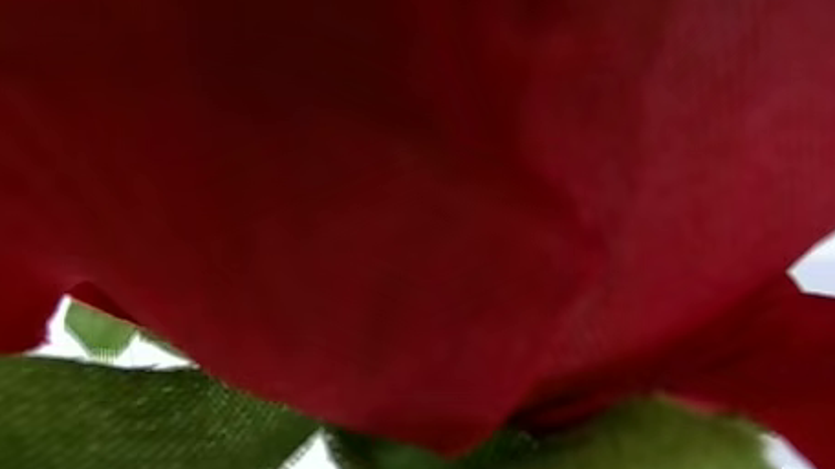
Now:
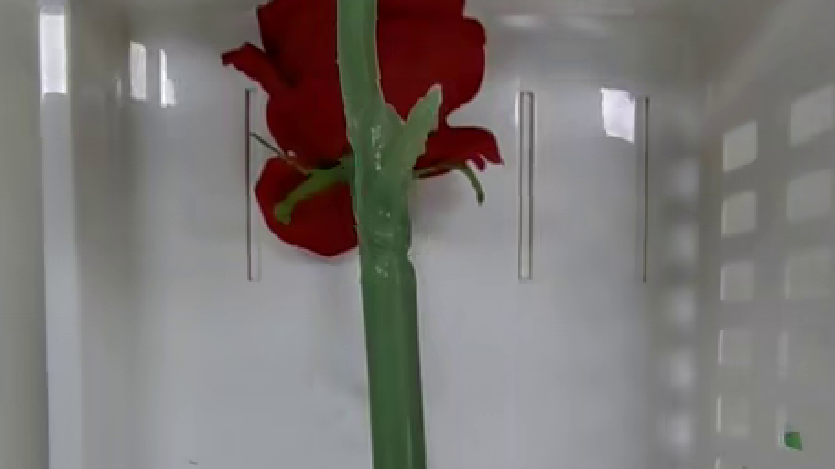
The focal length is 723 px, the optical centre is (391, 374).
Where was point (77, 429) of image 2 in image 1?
out of view
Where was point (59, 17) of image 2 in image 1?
out of view
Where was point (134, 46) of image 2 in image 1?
out of view
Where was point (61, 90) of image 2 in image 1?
out of view
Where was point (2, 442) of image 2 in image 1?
out of view
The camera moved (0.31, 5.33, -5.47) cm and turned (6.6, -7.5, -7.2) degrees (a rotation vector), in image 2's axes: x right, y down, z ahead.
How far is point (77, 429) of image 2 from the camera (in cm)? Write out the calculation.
Match in image 1: out of view, so can't triangulate
Depth by eye ≈ 25.4 cm
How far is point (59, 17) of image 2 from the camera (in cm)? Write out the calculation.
Match in image 1: out of view, so can't triangulate
Depth by eye ≈ 24.6 cm
